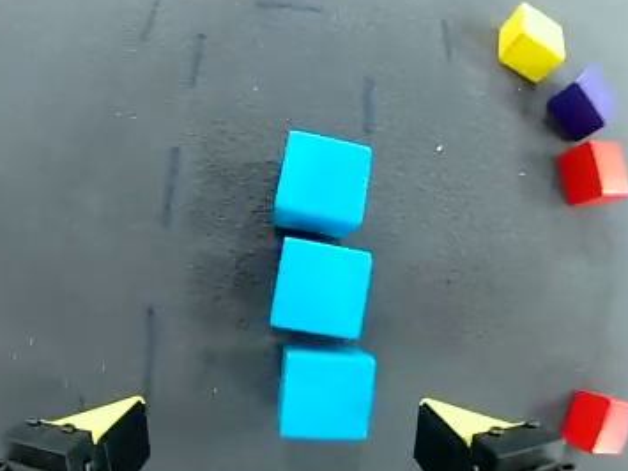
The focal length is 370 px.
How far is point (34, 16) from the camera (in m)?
0.16
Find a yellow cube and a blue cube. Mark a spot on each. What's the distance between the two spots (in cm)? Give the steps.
Yellow cube: pixel (533, 46), depth ≈ 14.0 cm
Blue cube: pixel (324, 176), depth ≈ 12.5 cm
Gap across the image ≈ 15.0 cm
Depth gap = 14.0 − 12.5 = 1.5 cm
Total distance = √(gap across the image² + depth gap²) = √(15.0² + 1.5²) = 15.1 cm
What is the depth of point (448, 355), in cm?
15.0
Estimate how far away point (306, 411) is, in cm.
11.8
